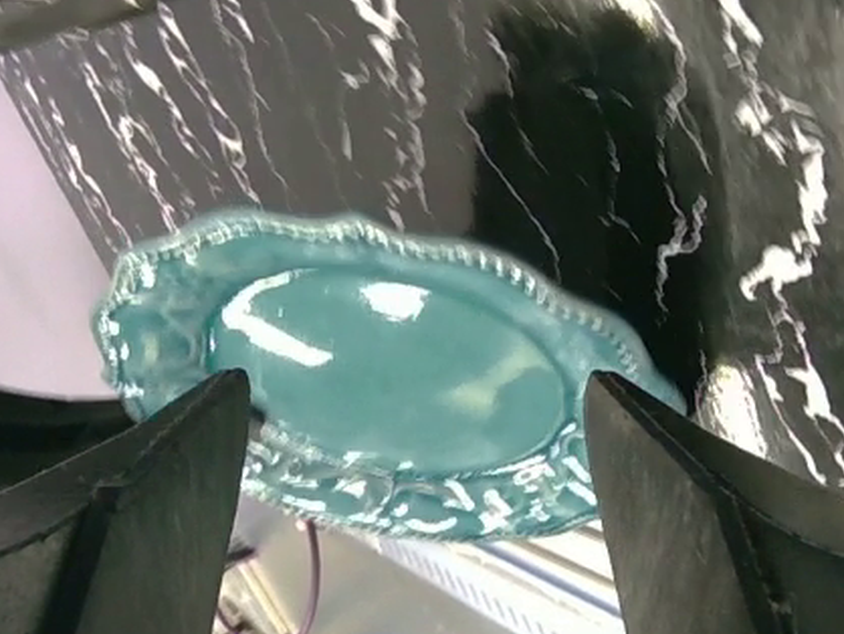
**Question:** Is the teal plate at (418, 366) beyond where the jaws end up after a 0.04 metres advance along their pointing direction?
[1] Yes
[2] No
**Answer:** 1

